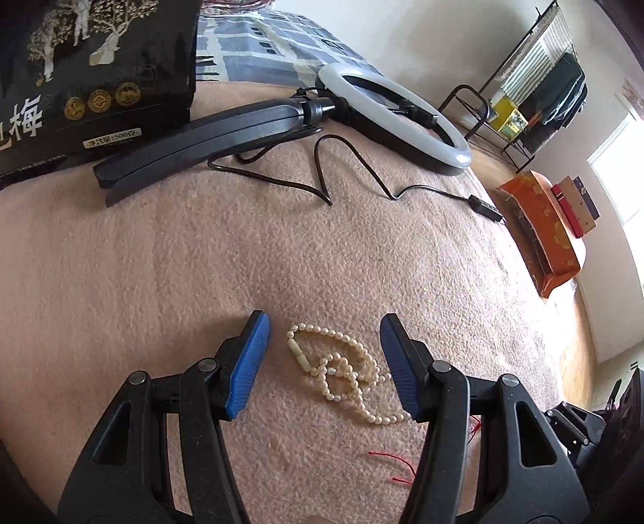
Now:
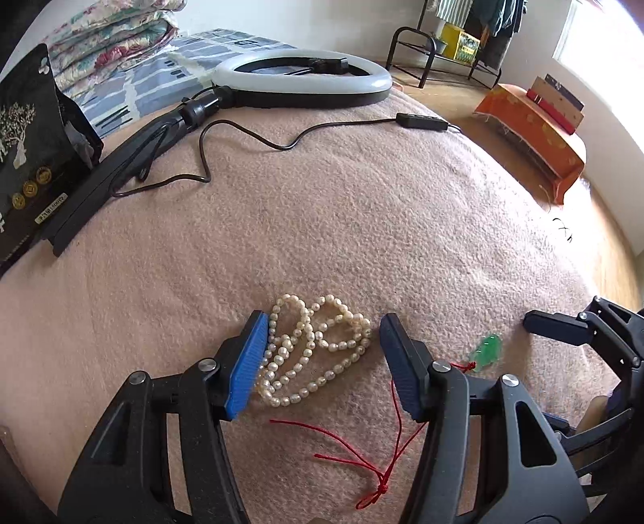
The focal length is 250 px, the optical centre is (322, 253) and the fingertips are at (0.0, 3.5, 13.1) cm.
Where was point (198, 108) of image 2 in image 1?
[318, 109]
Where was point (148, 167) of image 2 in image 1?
[259, 151]
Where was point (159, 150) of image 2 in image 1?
[272, 136]
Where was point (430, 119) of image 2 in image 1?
[491, 209]
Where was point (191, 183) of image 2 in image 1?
[309, 197]
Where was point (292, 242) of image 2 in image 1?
[400, 299]
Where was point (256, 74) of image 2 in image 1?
[365, 96]
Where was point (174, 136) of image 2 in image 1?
[289, 129]
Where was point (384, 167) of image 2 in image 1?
[460, 248]
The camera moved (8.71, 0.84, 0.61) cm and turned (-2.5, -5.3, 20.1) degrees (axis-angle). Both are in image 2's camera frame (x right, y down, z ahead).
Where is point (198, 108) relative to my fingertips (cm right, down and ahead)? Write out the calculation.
Match in image 1: (318, 109)
Lens distortion: too large to triangulate
Depth by eye ~ 18.6 cm
Right of the camera ~ -11.9 cm
Down from the camera ~ -13.9 cm
From the fingertips = (right, down, depth) - fingertips = (-11.9, -13.9, 18.6) - (0.0, 3.5, 13.1) = (-11.9, -17.4, 5.5) cm
Between the fingers? no
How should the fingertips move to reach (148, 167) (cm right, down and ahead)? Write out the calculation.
Match in image 1: (259, 151)
Lens distortion: too large to triangulate
Depth by eye ~ 15.6 cm
Right of the camera ~ -14.1 cm
Down from the camera ~ -7.0 cm
From the fingertips = (right, down, depth) - fingertips = (-14.1, -7.0, 15.6) - (0.0, 3.5, 13.1) = (-14.1, -10.5, 2.5) cm
Between the fingers? no
